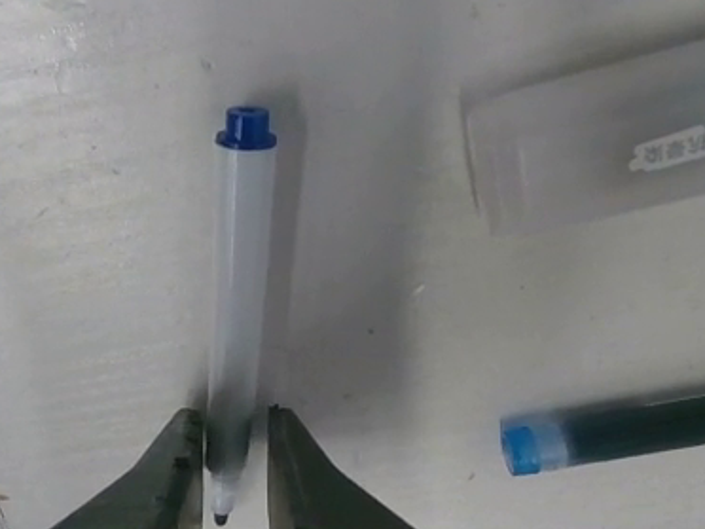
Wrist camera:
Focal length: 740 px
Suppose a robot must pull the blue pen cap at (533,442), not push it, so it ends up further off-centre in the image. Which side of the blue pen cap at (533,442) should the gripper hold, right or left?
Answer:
Right
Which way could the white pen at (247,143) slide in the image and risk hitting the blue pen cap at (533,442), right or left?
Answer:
Right
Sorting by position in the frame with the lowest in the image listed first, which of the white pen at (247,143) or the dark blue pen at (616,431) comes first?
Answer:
The dark blue pen
